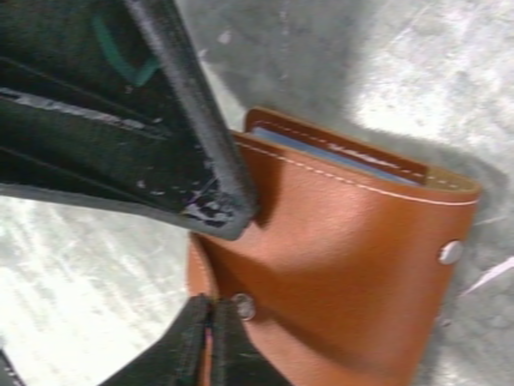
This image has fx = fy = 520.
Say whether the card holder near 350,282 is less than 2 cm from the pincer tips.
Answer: No
